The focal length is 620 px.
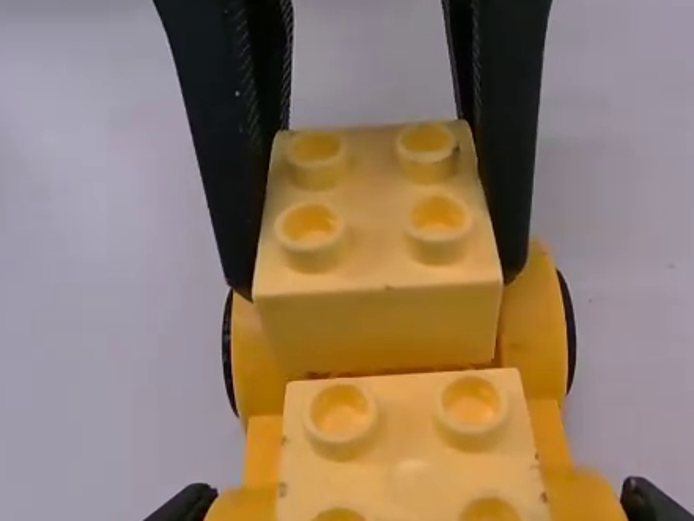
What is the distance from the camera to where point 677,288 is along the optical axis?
13.7 cm

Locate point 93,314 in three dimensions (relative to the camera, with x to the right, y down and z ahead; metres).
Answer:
(-0.061, 0.013, 0.155)

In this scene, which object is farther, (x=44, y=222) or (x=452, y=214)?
(x=44, y=222)

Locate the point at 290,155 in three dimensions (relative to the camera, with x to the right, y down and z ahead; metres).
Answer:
(-0.008, -0.016, 0.095)

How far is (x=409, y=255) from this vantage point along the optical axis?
84mm

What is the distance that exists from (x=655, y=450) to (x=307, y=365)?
0.070 metres

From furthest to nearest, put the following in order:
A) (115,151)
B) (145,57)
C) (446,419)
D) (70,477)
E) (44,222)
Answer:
(145,57) → (115,151) → (44,222) → (70,477) → (446,419)

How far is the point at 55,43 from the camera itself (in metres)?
0.263

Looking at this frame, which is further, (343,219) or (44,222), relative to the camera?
(44,222)

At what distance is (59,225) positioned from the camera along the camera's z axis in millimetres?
180

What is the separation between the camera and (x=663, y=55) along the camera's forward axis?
0.681ft

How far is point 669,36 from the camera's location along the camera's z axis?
0.710ft

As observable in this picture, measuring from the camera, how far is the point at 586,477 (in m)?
0.078

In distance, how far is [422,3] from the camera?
0.834 feet

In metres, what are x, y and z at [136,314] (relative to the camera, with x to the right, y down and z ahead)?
(-0.050, 0.013, 0.153)

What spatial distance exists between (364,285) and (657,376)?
0.077 metres

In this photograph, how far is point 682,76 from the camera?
0.198 m

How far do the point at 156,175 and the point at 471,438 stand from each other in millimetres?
145

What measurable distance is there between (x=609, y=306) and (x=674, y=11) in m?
0.156

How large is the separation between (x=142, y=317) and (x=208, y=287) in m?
0.017

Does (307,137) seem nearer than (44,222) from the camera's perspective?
Yes

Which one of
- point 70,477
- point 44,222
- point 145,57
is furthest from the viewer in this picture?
point 145,57

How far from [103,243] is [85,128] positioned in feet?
0.199
